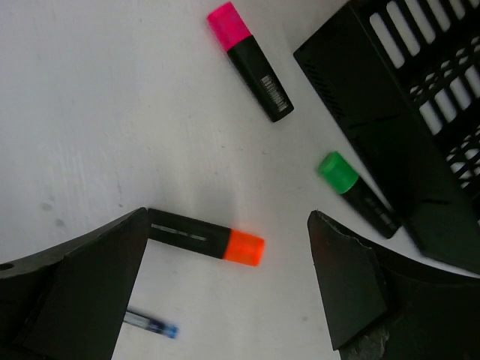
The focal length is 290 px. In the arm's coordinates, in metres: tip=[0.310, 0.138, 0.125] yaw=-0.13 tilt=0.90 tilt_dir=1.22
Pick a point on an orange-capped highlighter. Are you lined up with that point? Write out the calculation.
Orange-capped highlighter: pixel (217, 241)
Where the gripper would land if lowered vertically: (199, 201)
Gap right in the picture ≈ 0.013 m
Gap up in the picture ≈ -0.033 m
Picture right, in the arm's axes = (cos(yaw), sin(yaw)) = (cos(-0.13), sin(-0.13)) = (0.992, -0.130)
Picture up, in the arm's axes = (-sin(yaw), cos(yaw)) = (0.130, 0.992)
Move = gap right × picture right + gap up × picture up = 0.013 × (0.992, -0.130) + (-0.033) × (0.130, 0.992) = (0.009, -0.034) m
New position = tip + move = (0.310, 0.138) + (0.009, -0.034) = (0.319, 0.104) m
Distance to move = √(0.009² + (-0.034)²) = 0.035 m
Lined up (within 0.02 m)? 0.035 ≥ 0.02, so no
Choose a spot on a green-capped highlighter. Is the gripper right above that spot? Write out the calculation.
Green-capped highlighter: pixel (335, 170)
Where the gripper would land if lowered vertically: (199, 201)
Gap right in the picture ≈ 0.121 m
Gap up in the picture ≈ 0.028 m
Picture right, in the arm's axes = (cos(yaw), sin(yaw)) = (cos(-0.13), sin(-0.13)) = (0.992, -0.130)
Picture up, in the arm's axes = (-sin(yaw), cos(yaw)) = (0.130, 0.992)
Move = gap right × picture right + gap up × picture up = 0.121 × (0.992, -0.130) + 0.028 × (0.130, 0.992) = (0.124, 0.012) m
New position = tip + move = (0.310, 0.138) + (0.124, 0.012) = (0.434, 0.150) m
Distance to move = √(0.124² + 0.012²) = 0.125 m
Lined up (within 0.02 m)? 0.125 ≥ 0.02, so no
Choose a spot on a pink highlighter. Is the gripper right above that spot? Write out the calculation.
Pink highlighter: pixel (238, 43)
Where the gripper would land if lowered vertically: (199, 201)
Gap right in the picture ≈ 0.029 m
Gap up in the picture ≈ 0.133 m
Picture right, in the arm's axes = (cos(yaw), sin(yaw)) = (cos(-0.13), sin(-0.13)) = (0.992, -0.130)
Picture up, in the arm's axes = (-sin(yaw), cos(yaw)) = (0.130, 0.992)
Move = gap right × picture right + gap up × picture up = 0.029 × (0.992, -0.130) + 0.133 × (0.130, 0.992) = (0.046, 0.128) m
New position = tip + move = (0.310, 0.138) + (0.046, 0.128) = (0.356, 0.266) m
Distance to move = √(0.046² + 0.128²) = 0.136 m
Lined up (within 0.02 m)? 0.136 ≥ 0.02, so no
